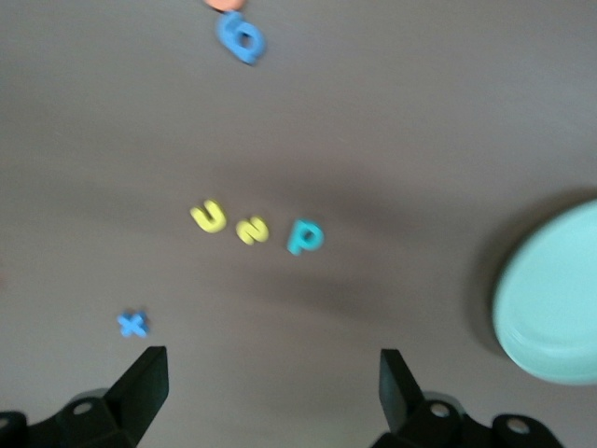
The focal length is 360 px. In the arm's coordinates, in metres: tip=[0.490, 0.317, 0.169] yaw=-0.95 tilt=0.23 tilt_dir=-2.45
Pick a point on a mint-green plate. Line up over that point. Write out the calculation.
Mint-green plate: at (546, 288)
Spot straight below the gripper: (283, 226)
Error right in the image ≈ 0.255 m
Error up in the image ≈ -0.067 m
Image right, in the arm's axes = (cos(yaw), sin(yaw)) = (cos(-0.95), sin(-0.95)) = (0.582, -0.813)
Image up, in the arm's axes = (-sin(yaw), cos(yaw)) = (0.813, 0.582)
Move = error right × image right + error up × image up = 0.255 × (0.582, -0.813) + (-0.067) × (0.813, 0.582) = (0.094, -0.246) m
Target = tip + move = (0.490, 0.317) + (0.094, -0.246) = (0.584, 0.071) m
Length of the move = √(0.094² + (-0.246)²) = 0.263 m
Lined up already (within 0.02 m)? 0.263 ≥ 0.02, so no
